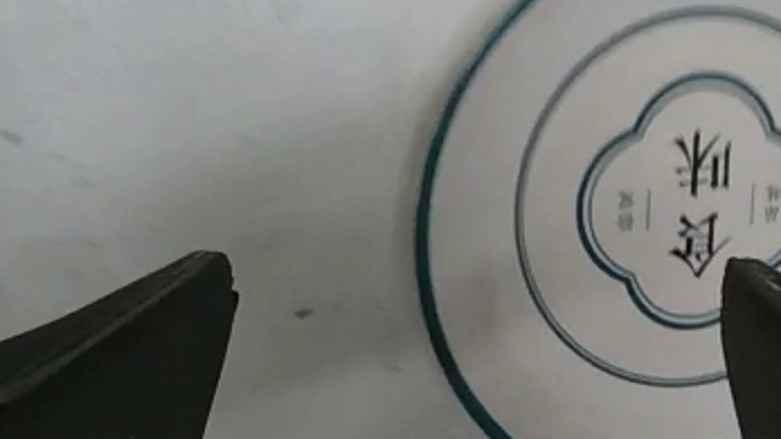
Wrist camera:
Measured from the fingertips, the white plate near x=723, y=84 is 14.7 centimetres away.
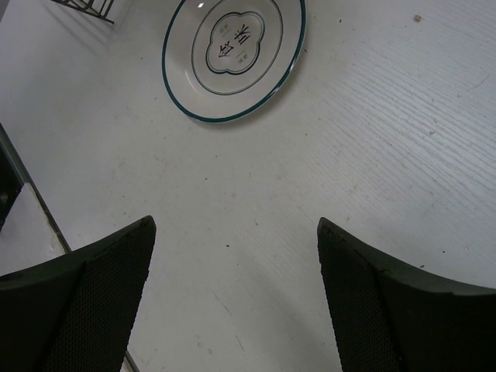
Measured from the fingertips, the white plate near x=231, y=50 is 25.3 centimetres away.
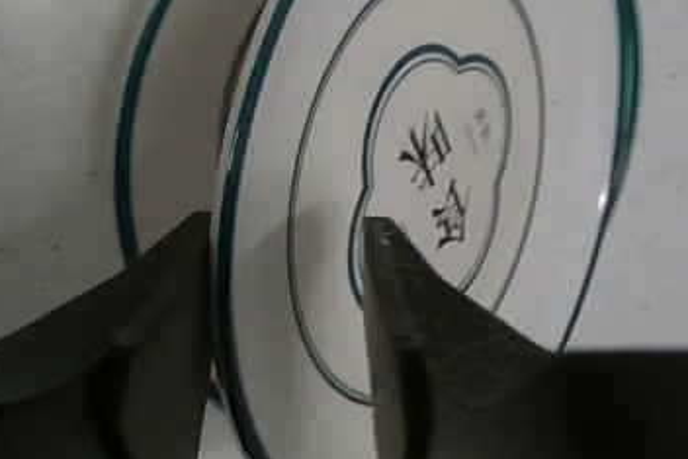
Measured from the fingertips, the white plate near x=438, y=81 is 7.3 centimetres away.
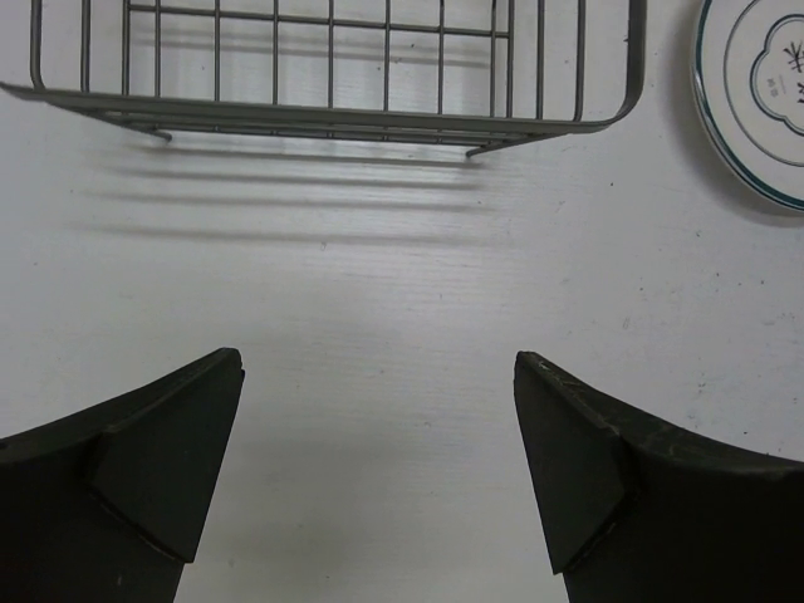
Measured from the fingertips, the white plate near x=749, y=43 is 34.8 centimetres away.
